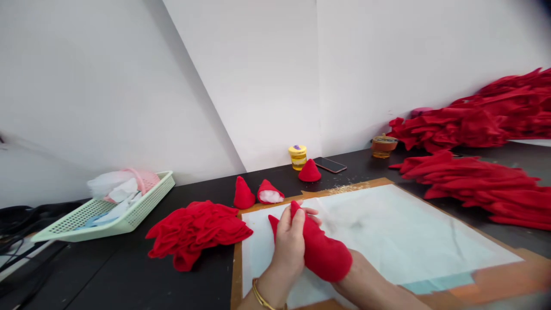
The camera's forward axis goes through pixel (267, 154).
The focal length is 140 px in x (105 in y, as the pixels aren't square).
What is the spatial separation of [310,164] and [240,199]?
0.311m

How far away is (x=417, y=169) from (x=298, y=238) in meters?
0.513

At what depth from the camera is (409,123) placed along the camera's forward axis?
0.686 meters

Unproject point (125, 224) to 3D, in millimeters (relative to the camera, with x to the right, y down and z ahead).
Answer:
(-476, 313, 454)

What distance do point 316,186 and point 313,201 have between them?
0.304ft

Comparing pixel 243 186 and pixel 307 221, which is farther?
pixel 243 186

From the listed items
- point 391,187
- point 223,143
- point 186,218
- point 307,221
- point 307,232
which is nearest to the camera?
point 307,232

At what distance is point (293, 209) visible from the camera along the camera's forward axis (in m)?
0.283

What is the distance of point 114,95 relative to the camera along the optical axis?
62.9cm

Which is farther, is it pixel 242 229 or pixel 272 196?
pixel 272 196

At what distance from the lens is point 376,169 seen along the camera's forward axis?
0.566 meters

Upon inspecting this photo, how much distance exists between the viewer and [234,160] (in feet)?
2.245

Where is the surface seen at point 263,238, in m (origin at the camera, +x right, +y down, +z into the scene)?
(-0.008, 0.303, 0.369)

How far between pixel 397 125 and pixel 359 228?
2.541 feet

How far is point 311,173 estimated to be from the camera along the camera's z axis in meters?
0.535

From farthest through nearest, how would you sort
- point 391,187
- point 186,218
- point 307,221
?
point 391,187
point 186,218
point 307,221

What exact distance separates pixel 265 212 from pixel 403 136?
0.836m

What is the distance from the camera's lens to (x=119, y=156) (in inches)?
32.35

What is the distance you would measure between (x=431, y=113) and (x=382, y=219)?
2.312 ft

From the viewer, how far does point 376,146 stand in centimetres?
62.6

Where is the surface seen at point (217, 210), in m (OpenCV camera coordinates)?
(-0.156, 0.233, 0.428)

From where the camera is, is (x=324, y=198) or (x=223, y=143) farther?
(x=223, y=143)

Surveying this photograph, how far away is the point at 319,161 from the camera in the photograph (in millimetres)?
770
